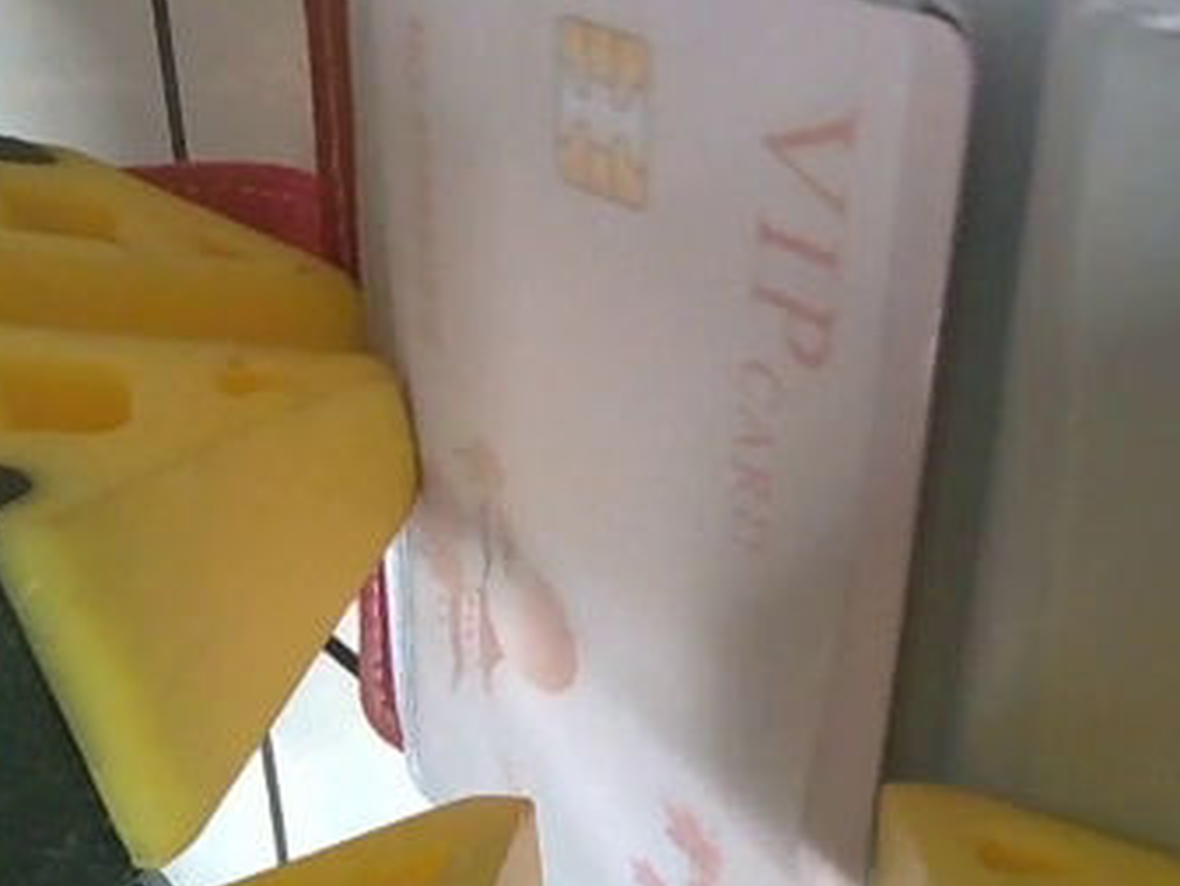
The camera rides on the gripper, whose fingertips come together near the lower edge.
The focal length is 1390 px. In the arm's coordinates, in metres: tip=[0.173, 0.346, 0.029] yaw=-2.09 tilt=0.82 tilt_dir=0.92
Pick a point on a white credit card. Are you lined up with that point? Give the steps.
White credit card: at (663, 176)
Where the gripper would land if lowered vertically: (783, 808)
Gap right in the image: about -0.011 m
Gap up in the image: about 0.043 m
Image right, in the arm's axes = (cos(yaw), sin(yaw)) = (cos(-2.09), sin(-2.09)) = (-0.496, -0.868)
Image up, in the arm's axes = (-sin(yaw), cos(yaw)) = (0.868, -0.496)
Move = gap right * image right + gap up * image up = -0.011 * (-0.496, -0.868) + 0.043 * (0.868, -0.496) = (0.043, -0.012) m
New position = tip + move = (0.173, 0.346) + (0.043, -0.012) = (0.216, 0.334) m
Distance to move = sqrt(0.043^2 + (-0.012)^2) = 0.045 m
Lined up (within 0.02 m)? 0.045 >= 0.02, so no
